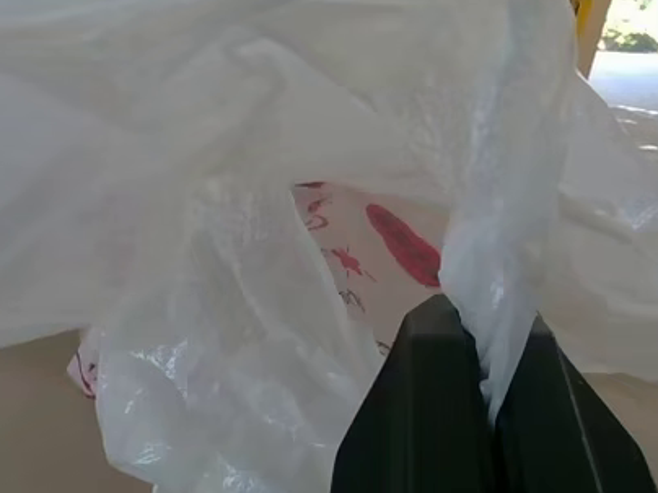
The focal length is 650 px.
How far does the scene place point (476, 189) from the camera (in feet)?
0.262

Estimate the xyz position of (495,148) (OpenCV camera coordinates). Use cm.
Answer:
(2.2, -1.3, 8.1)

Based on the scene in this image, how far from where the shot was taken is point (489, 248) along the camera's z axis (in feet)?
0.247

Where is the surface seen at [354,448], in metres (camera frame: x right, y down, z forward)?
(0.003, 0.020, 0.064)

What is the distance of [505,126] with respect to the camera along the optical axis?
8.2 cm

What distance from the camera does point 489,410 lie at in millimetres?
65

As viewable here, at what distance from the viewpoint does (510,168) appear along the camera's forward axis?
80 millimetres

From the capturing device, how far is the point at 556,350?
0.224 feet

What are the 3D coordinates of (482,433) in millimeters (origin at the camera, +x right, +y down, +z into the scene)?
(15, 18, 61)

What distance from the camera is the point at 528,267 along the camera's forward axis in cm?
7.3

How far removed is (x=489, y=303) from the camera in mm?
72

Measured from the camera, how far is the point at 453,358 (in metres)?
0.068
